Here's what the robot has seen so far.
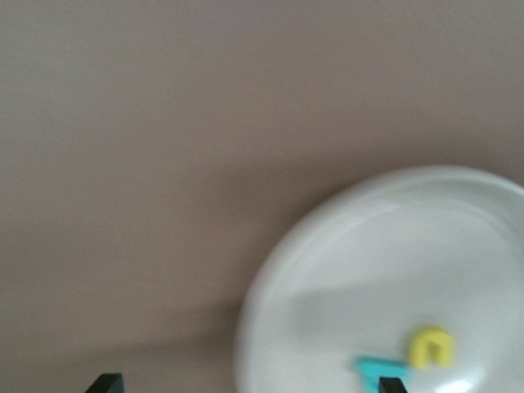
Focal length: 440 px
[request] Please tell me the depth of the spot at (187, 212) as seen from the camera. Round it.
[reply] 23 cm
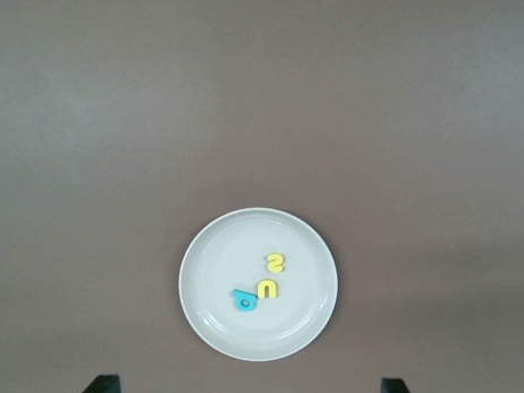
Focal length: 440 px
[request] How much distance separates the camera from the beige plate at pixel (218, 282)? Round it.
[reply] 57 cm
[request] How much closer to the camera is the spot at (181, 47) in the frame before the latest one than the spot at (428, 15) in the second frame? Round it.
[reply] 32 cm
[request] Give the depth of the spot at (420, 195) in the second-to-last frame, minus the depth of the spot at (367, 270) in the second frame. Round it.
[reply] -33 cm
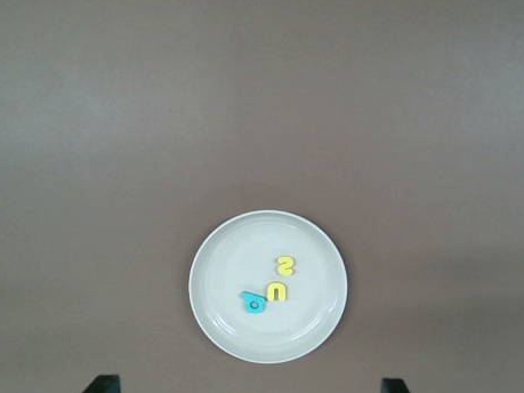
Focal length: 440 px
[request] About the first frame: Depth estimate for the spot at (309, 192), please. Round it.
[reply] 23 cm
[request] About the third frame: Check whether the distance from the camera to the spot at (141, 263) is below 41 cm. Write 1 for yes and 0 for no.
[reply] 0
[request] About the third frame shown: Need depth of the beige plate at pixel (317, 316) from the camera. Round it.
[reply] 56 cm
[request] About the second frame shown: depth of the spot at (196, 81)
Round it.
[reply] 56 cm
